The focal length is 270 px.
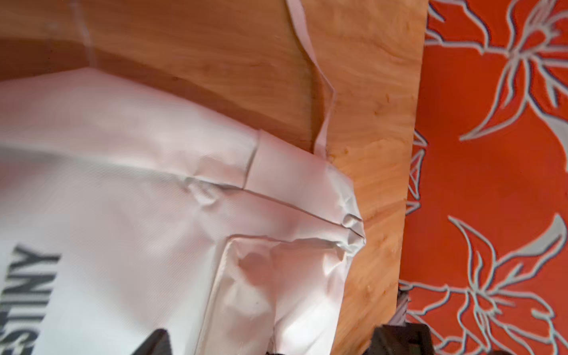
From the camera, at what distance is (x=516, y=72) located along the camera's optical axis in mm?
524

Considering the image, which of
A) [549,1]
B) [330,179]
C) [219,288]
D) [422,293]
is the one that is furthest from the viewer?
[422,293]

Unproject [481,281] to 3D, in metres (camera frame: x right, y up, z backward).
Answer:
(0.420, -0.210, -0.595)

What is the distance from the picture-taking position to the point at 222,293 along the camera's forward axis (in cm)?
19.6

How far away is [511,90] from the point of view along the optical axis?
1.747 ft

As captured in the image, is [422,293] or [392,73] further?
[422,293]

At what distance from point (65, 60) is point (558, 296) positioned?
77.5 cm

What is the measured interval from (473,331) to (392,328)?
62.3cm

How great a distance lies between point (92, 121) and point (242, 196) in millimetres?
111

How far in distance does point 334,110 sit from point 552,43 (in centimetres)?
43.8

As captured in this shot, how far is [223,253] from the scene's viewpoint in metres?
0.200

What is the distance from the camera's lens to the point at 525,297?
55.2 cm

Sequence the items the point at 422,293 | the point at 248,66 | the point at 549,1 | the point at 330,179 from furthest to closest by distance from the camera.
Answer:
the point at 422,293 > the point at 549,1 > the point at 330,179 > the point at 248,66

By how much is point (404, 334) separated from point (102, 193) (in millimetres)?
189

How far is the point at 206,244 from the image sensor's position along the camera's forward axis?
0.630 feet

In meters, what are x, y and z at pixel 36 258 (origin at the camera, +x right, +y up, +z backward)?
(-0.113, -0.034, -0.114)

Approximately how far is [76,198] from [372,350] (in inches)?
5.79

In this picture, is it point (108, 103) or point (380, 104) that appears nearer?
point (108, 103)

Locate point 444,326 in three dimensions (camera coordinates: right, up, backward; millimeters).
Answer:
(381, -333, -656)

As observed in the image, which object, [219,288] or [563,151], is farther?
[563,151]

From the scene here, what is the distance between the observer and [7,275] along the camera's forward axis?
0.350 feet

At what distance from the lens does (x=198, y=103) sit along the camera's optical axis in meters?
0.204

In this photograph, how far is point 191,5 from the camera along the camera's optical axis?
0.631ft
